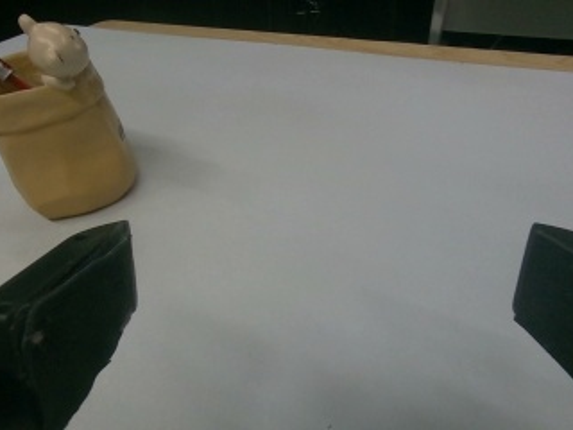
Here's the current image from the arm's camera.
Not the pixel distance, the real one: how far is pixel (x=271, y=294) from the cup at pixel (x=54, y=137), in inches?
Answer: 5.6 inches
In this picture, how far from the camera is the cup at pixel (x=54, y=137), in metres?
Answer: 0.205 metres
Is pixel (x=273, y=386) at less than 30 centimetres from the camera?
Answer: yes
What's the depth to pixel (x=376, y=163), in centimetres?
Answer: 25.4 centimetres
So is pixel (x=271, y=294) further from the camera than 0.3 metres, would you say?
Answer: no
